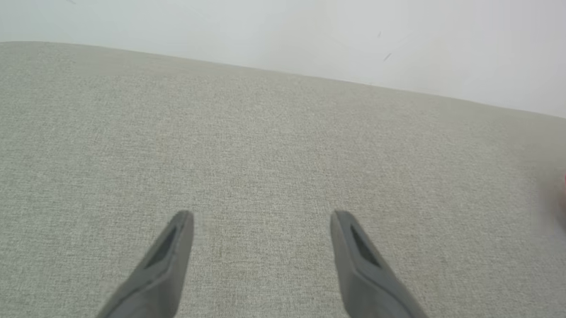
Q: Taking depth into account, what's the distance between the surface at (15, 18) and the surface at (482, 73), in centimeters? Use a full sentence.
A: The surface at (482, 73) lies at a distance from the surface at (15, 18) of about 87 centimeters.
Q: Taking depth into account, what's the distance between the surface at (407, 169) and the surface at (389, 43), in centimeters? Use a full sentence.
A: The surface at (389, 43) lies at a distance from the surface at (407, 169) of about 41 centimeters.
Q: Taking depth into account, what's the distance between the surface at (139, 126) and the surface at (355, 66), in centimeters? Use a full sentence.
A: The surface at (355, 66) lies at a distance from the surface at (139, 126) of about 49 centimeters.
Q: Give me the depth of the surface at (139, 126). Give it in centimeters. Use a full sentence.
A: Measured from the camera, the surface at (139, 126) is 30 centimeters away.
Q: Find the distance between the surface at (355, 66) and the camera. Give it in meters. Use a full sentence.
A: The surface at (355, 66) is at a depth of 0.68 meters.
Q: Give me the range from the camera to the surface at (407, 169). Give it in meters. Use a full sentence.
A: The surface at (407, 169) lies at roughly 0.34 meters from the camera.
